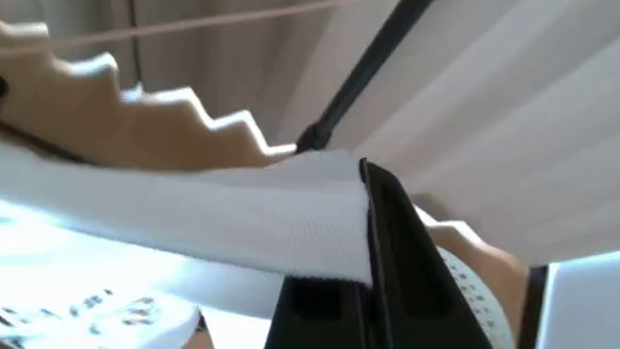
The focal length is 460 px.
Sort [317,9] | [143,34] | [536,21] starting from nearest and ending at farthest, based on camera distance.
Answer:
[536,21] → [317,9] → [143,34]

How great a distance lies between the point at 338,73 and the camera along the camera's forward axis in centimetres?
105.2

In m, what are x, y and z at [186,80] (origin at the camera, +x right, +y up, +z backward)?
(-0.340, 0.259, -1.300)

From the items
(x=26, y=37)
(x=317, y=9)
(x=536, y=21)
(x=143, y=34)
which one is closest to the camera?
(x=536, y=21)

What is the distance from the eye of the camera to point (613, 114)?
0.82 meters

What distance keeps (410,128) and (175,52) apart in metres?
0.62

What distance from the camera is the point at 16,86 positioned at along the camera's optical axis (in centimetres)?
126.9

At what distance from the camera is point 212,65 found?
3.798ft

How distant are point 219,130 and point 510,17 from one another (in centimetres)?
90.0

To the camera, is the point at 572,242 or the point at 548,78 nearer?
the point at 548,78

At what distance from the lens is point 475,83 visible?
2.984 ft

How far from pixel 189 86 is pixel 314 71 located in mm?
464

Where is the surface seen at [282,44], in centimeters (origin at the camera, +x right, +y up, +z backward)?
(-5.9, 29.0, -104.2)

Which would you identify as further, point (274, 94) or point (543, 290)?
point (543, 290)

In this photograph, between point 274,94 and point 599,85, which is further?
point 274,94

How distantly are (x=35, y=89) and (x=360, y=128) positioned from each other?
2.934 feet

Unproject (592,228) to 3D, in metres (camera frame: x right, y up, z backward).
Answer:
(0.751, -0.144, -1.183)

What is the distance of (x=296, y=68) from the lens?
1.05 m

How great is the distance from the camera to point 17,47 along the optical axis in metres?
1.31

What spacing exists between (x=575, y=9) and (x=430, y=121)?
405 mm

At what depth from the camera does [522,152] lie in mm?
1016

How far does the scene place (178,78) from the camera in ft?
4.23

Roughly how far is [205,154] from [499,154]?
80.8cm
